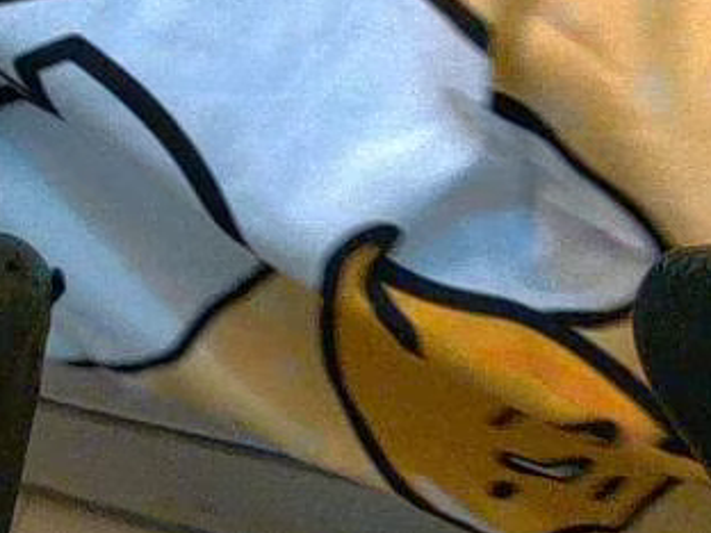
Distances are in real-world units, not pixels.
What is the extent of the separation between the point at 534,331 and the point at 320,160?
0.245 ft

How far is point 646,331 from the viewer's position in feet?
0.347

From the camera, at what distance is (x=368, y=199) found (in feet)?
0.734

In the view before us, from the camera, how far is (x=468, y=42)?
0.728 feet

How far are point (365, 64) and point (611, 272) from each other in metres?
0.085

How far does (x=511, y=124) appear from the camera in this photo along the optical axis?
0.233m

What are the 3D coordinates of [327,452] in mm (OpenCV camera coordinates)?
(-9, 58, 296)

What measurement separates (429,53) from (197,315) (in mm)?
99

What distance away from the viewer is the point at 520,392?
25.4 cm

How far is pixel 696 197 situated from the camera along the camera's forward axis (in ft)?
0.777

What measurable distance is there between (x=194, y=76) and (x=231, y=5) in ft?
0.061

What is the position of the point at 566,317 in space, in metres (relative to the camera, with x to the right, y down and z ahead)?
(0.055, 0.013, 0.249)

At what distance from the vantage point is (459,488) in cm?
30.0

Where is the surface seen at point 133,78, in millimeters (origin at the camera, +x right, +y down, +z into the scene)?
(-52, -44, 211)

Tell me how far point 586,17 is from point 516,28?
0.061ft

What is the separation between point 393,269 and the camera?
235mm

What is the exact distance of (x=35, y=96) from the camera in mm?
214

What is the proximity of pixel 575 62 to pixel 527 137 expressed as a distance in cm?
2.2
